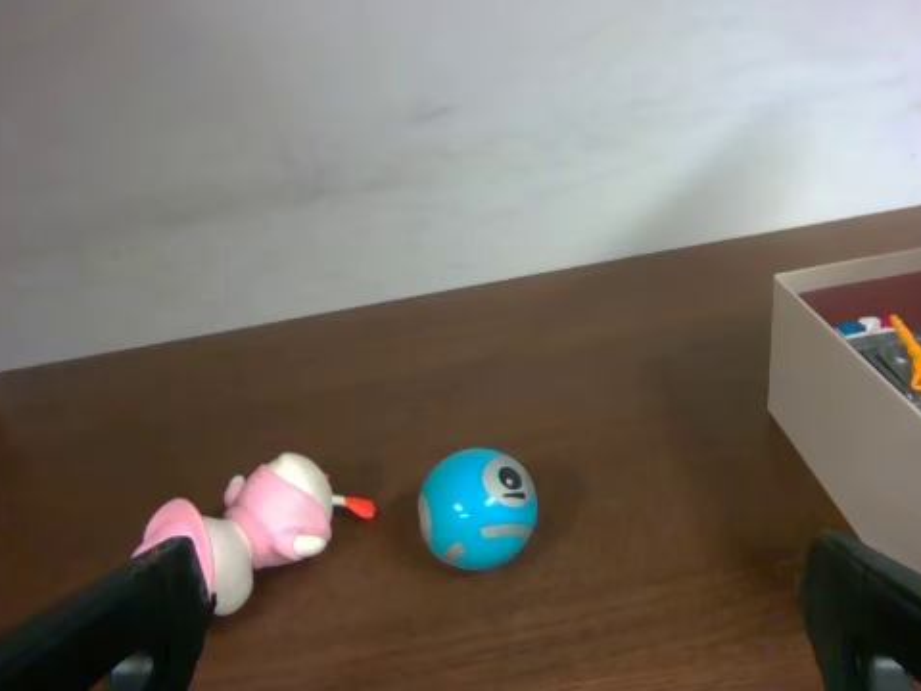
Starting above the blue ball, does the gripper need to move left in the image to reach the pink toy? yes
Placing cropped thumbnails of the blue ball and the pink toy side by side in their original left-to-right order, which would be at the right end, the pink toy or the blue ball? the blue ball
